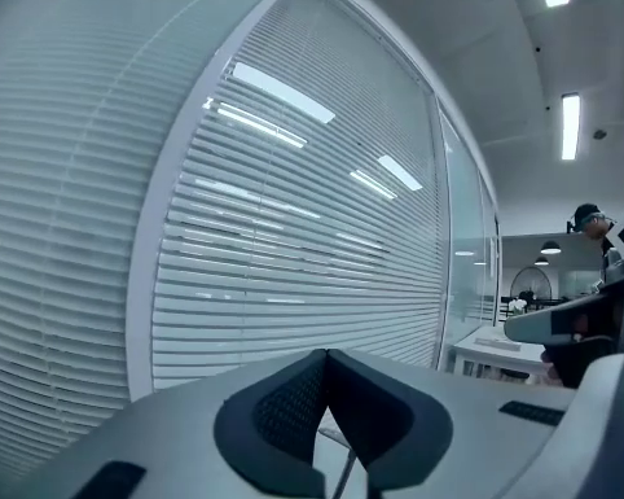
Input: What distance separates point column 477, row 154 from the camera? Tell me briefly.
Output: Close to 55.5 inches.
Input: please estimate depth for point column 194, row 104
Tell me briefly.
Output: About 9.8 inches from the camera.
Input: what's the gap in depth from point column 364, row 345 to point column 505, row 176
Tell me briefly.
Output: The gap is 55.8 inches.
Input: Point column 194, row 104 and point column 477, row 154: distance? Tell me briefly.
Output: Somewhere around 87.5 inches.
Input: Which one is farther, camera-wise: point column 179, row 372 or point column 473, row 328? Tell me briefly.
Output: Point column 473, row 328 is the farther one.
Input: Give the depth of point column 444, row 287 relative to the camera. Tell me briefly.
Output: Point column 444, row 287 sits about 27.9 inches away.
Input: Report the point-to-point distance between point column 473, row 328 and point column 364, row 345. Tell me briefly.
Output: Close to 44.7 inches.
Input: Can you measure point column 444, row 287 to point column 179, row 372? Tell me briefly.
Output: 35.2 inches
